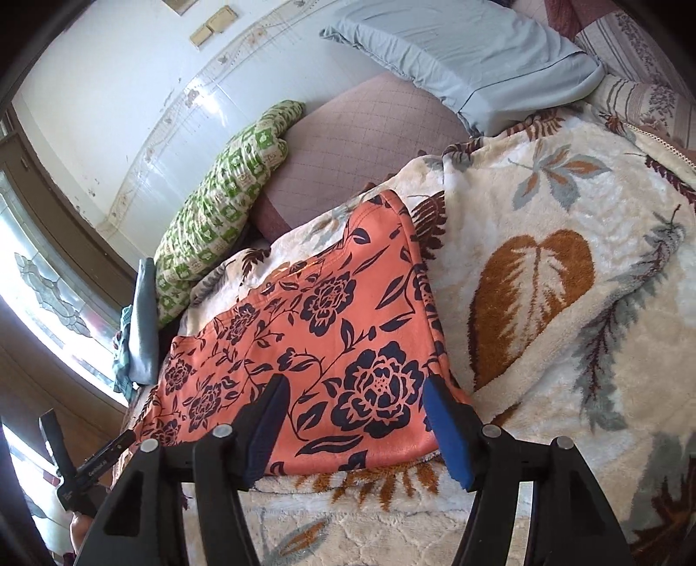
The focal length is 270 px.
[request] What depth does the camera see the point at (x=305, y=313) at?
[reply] approx. 29.1 cm
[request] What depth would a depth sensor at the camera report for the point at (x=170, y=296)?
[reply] approx. 58.5 cm
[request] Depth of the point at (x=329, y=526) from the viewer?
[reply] approx. 14.5 cm
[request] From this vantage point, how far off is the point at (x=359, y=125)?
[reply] approx. 45.3 cm
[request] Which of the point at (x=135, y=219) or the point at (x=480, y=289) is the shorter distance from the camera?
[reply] the point at (x=480, y=289)
